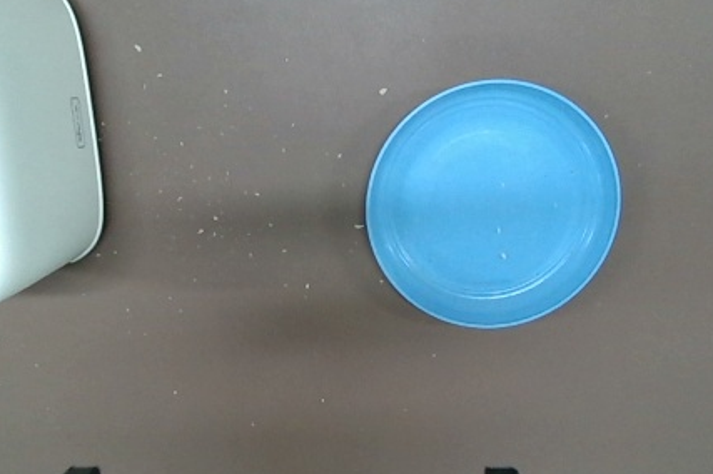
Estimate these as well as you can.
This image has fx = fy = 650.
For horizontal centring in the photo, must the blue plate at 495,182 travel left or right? Left
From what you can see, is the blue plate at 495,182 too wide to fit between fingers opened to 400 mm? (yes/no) No
